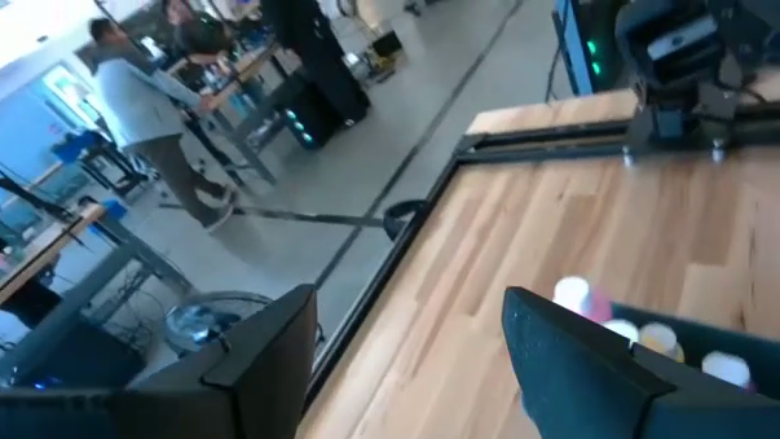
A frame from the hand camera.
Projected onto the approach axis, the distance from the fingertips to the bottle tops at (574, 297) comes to 8 inches.
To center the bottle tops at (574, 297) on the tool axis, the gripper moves 6 inches to the right and 4 inches down.
